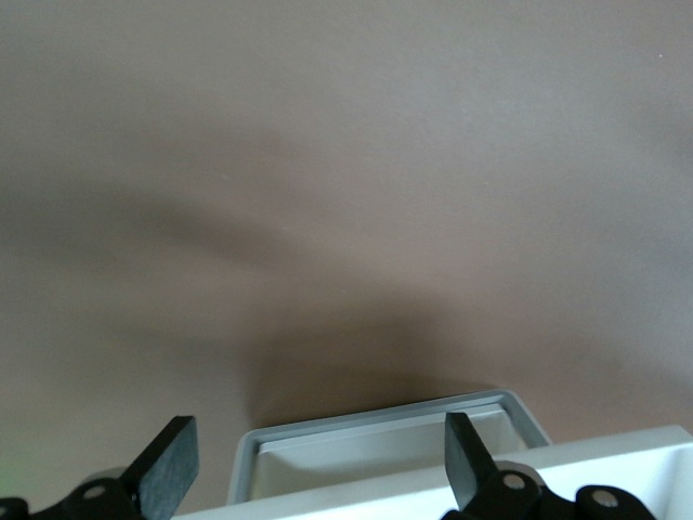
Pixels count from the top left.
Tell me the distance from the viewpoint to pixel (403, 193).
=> 35.5 cm
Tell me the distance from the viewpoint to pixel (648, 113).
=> 34.5 cm
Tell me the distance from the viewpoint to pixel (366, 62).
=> 31.4 cm
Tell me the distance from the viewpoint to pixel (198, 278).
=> 36.9 cm
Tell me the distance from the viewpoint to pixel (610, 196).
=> 37.0 cm
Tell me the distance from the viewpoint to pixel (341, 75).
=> 31.6 cm
